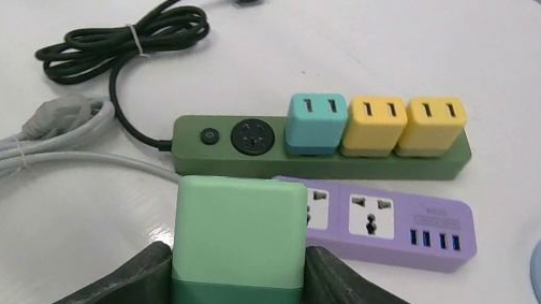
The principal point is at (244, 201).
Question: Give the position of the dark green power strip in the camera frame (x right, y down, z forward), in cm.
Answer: [-3.1, -4.1, 34.1]

